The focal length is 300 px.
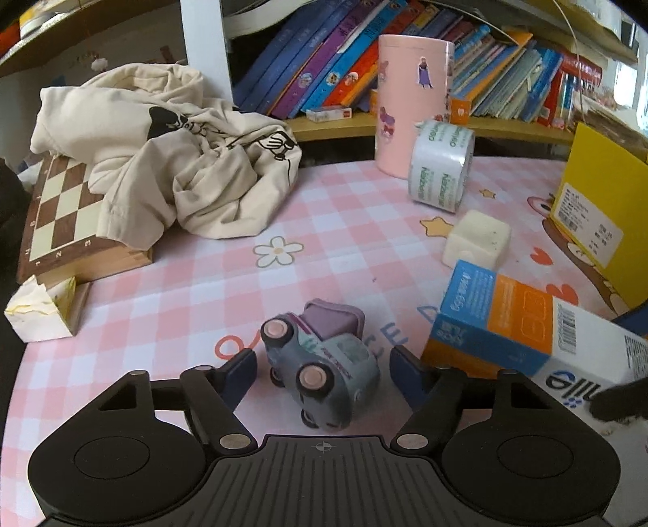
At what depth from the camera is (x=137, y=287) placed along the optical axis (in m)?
0.214

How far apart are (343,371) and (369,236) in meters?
0.149

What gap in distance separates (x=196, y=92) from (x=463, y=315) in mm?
286

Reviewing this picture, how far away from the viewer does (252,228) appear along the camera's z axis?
0.250 m

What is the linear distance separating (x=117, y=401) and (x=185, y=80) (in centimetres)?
29.6

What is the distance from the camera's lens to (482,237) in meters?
0.197

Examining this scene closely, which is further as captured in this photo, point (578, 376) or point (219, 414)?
point (578, 376)

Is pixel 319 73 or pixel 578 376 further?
pixel 319 73

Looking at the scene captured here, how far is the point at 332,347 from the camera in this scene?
12.8 centimetres

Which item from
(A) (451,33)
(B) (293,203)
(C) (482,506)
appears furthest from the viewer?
(A) (451,33)

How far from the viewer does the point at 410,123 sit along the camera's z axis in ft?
0.899

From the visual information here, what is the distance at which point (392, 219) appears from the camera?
0.864ft

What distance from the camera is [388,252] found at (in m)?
0.231

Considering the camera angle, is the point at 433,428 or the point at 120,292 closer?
the point at 433,428

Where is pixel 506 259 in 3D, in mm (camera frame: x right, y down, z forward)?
(152, -17, 221)

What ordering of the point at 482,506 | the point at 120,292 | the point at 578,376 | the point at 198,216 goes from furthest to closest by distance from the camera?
1. the point at 198,216
2. the point at 120,292
3. the point at 578,376
4. the point at 482,506

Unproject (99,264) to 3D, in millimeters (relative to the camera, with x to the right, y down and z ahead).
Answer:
(-192, -13, 204)

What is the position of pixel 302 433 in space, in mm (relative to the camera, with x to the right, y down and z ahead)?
(-11, 76, 136)

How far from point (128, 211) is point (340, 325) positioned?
15.9 cm

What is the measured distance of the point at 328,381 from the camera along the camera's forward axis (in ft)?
0.369

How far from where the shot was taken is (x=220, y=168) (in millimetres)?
232

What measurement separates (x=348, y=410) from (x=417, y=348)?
74mm
